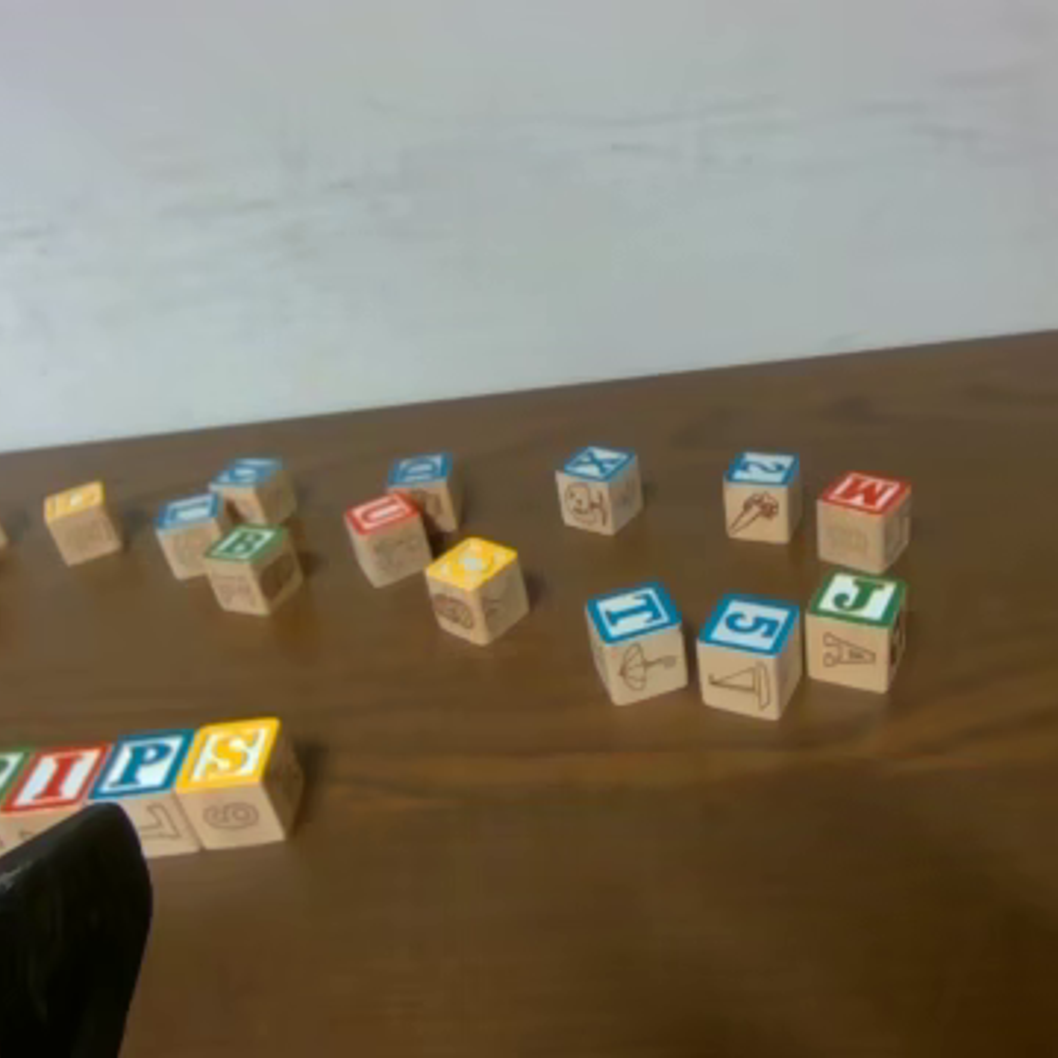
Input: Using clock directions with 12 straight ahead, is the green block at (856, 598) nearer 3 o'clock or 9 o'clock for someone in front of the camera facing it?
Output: 9 o'clock
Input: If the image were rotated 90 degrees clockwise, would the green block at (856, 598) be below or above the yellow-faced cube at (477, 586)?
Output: below
